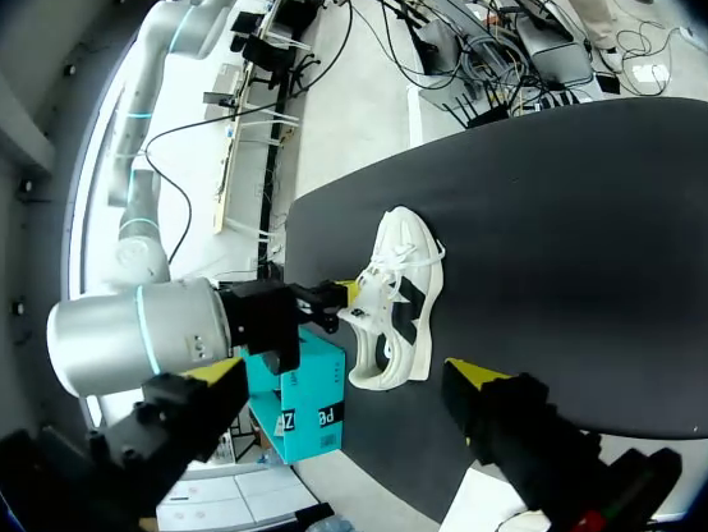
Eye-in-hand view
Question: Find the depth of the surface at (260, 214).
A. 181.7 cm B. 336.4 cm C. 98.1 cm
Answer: B.

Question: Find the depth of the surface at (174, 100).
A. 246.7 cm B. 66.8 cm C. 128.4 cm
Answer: A.

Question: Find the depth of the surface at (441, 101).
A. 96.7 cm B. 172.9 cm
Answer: A.

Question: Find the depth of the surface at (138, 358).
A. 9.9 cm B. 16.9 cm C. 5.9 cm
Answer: B.

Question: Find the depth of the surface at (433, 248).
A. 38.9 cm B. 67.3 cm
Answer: A.

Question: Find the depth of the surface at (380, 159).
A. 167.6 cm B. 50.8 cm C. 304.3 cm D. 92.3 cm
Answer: A.

